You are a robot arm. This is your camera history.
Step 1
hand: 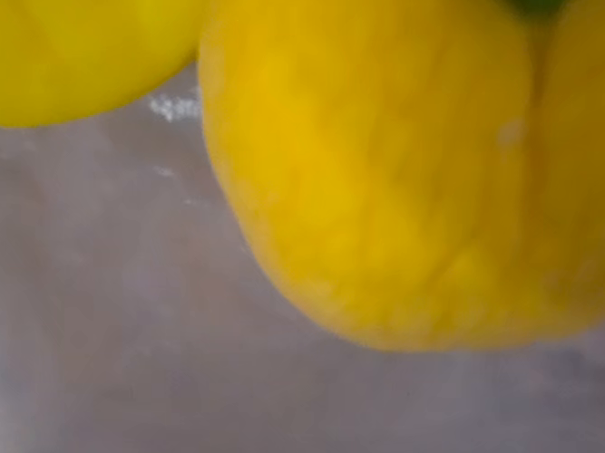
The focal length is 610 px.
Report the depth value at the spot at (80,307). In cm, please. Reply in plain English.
It's roughly 11.7 centimeters from the lens.
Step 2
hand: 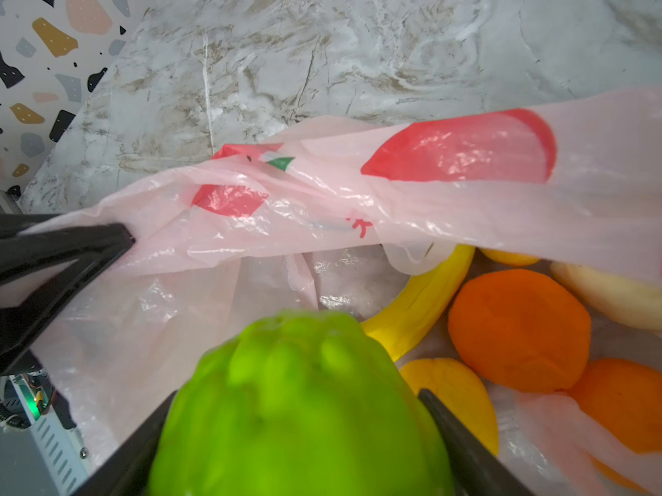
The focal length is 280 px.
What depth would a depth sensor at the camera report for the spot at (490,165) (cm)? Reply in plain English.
Roughly 9.5 centimeters from the viewpoint.
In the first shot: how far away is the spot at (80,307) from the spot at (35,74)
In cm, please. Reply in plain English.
About 4.8 centimeters, straight-line.
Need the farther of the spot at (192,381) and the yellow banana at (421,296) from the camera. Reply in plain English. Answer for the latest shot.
the yellow banana at (421,296)
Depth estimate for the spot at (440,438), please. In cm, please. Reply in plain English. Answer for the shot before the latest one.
That's 11.7 centimeters.
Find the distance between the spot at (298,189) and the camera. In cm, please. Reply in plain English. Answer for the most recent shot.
Close to 11.1 centimeters.
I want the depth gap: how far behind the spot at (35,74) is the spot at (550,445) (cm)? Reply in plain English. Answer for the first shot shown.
3.1 centimeters behind.
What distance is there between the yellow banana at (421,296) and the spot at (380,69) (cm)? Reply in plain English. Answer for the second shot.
Just about 22.8 centimeters.
